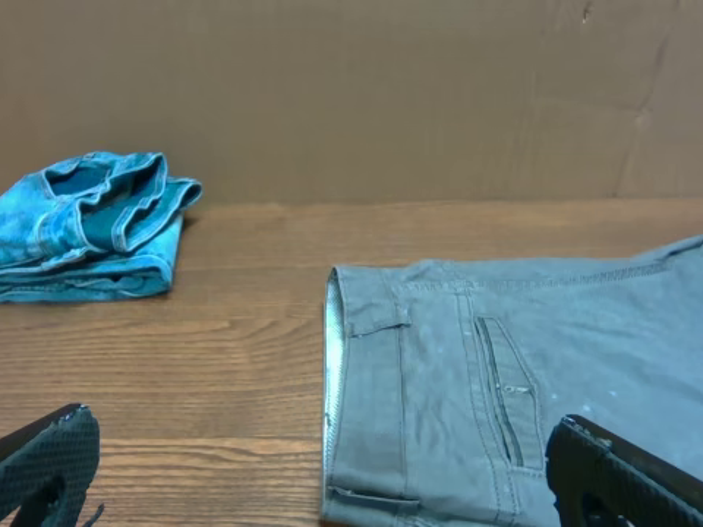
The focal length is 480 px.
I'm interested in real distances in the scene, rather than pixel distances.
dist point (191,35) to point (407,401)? 44.4 cm.
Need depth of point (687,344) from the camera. 36.3 cm.
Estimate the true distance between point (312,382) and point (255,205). 32.7 cm.
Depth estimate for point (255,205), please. 60.6 cm.
